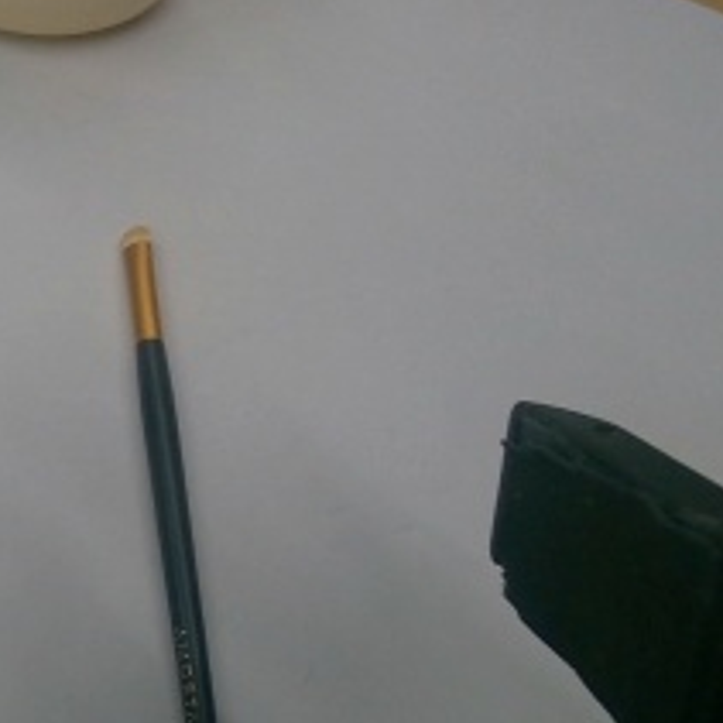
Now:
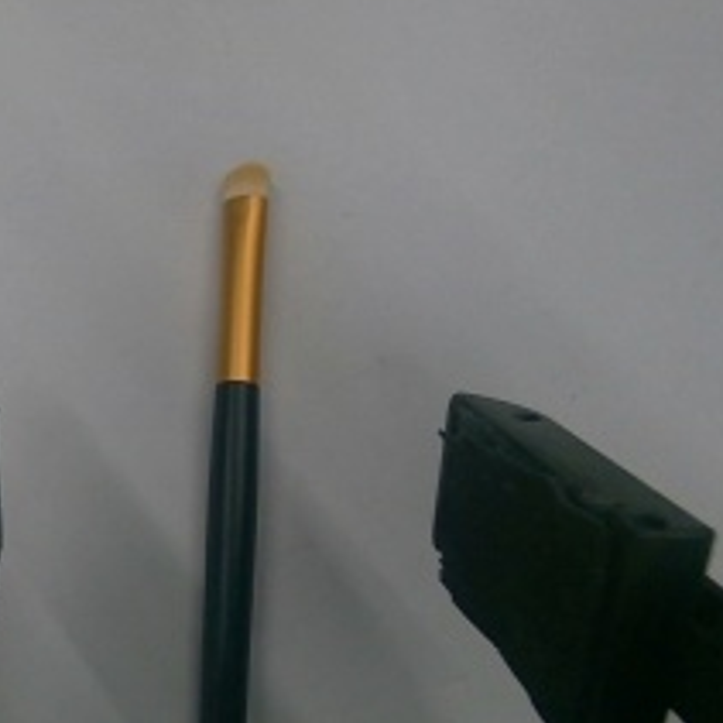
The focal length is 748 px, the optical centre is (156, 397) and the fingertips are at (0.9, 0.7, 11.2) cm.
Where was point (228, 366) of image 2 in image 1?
[141, 329]
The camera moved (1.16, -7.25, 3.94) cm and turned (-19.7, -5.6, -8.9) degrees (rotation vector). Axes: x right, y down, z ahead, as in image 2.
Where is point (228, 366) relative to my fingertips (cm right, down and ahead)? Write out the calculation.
In image 1: (141, 329)
Lens distortion: small
Corrected for the turn = (141, 329) rotated by (19.7, 5.6, 8.9) degrees = (250, 54)
Parallax in y = 54 − 366 = -312 px
Pixels from centre = 54 − 397 = -343 px
Depth = (focal length × move down − pixels from centre × move ahead) ÷ parallax = (748 × (-7.25) − (-343) × 3.94) ÷ (-312) = (-5423 − (-1351.42)) ÷ (-312) = -4071.58 ÷ (-312) = 13.0 cm
Right of the camera = (x − centre x) × depth ÷ focal length = (228 − 156) × 13.0 ÷ 748 = 1.3 cm
Down from the camera = (y − centre y) × depth ÷ focal length = (366 − 397) × 13.0 ÷ 748 = -0.5 cm
Offset = (right, down, depth) − fingertips = (1.3, -0.5, 13.0) − (0.9, 0.7, 11.2) = (0.4, -1.2, 1.8) cm
Between the fingers? no
